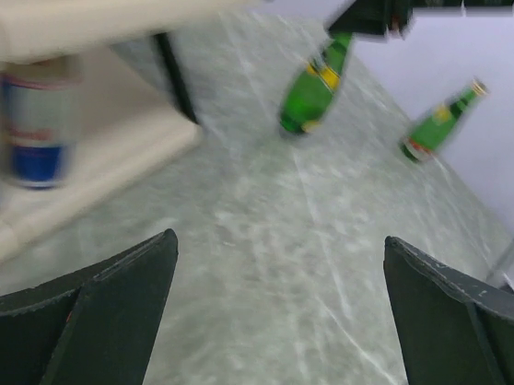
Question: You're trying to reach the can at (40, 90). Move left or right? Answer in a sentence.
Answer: To bring the tool in line with the can at (40, 90), nudge it left.

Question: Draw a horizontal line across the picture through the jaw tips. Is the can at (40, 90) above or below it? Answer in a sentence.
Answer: The can at (40, 90) appears above the jaw tips in the picture.

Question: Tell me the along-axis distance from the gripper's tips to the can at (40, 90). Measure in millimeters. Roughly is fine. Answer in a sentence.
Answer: Only counting the approach direction, the can at (40, 90) is forward of the fingertip plane by 133 mm.

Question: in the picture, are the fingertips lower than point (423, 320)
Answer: No.

